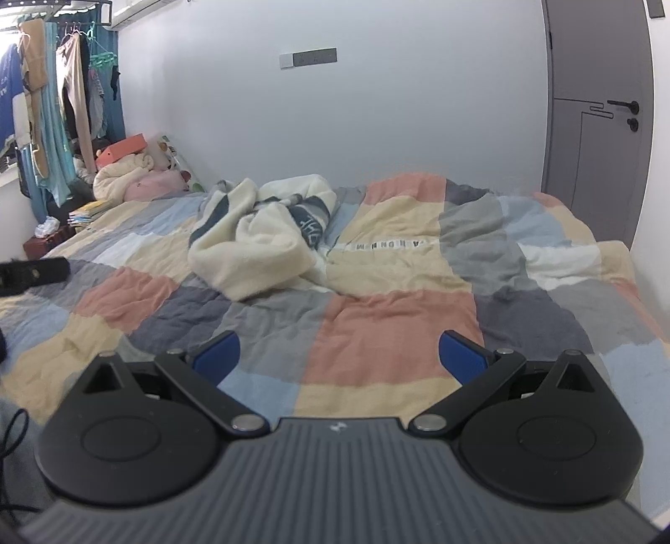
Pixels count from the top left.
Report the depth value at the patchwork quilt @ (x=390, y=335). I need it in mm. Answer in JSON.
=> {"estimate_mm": 363}
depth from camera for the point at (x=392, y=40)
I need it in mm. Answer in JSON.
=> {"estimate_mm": 1330}
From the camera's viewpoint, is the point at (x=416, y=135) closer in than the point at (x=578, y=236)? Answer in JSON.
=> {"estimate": false}
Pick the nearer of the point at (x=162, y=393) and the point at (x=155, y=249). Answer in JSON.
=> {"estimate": "point at (x=162, y=393)"}
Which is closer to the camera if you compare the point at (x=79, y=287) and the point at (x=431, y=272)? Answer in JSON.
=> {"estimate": "point at (x=431, y=272)"}
